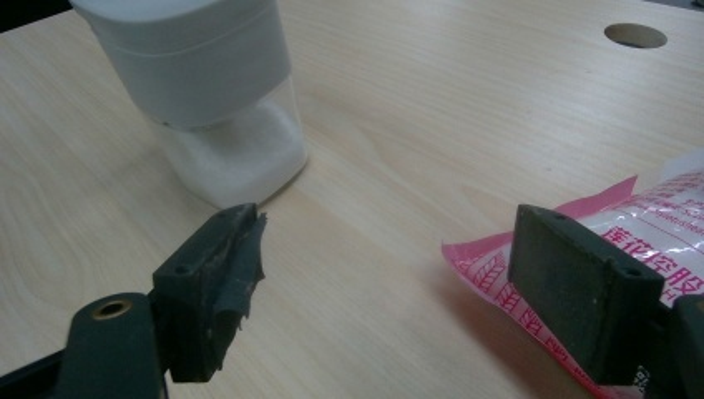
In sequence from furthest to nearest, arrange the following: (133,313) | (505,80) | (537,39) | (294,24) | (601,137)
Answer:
(294,24), (537,39), (505,80), (601,137), (133,313)

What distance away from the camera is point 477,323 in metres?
0.168

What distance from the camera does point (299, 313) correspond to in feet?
0.580

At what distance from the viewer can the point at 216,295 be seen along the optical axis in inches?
2.83

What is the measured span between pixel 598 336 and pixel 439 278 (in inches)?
4.65

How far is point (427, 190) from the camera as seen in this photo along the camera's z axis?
0.222 metres

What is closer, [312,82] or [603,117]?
[603,117]

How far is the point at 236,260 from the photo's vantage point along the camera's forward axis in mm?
80

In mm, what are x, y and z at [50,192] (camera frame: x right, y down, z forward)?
(-203, -5, 242)

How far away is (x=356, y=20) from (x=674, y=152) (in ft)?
0.967

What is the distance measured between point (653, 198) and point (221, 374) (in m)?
0.202

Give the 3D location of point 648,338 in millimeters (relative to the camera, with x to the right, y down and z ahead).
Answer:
(53, 25, 63)

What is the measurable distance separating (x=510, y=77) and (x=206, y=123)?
0.799 ft

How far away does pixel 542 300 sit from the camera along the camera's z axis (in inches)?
3.37

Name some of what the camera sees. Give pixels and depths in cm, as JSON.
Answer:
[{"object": "container", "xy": [218, 100], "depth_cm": 16.0}]

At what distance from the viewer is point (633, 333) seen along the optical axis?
6.4cm

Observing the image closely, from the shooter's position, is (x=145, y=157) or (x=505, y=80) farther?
(x=505, y=80)

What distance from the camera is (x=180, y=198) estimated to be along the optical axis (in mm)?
231
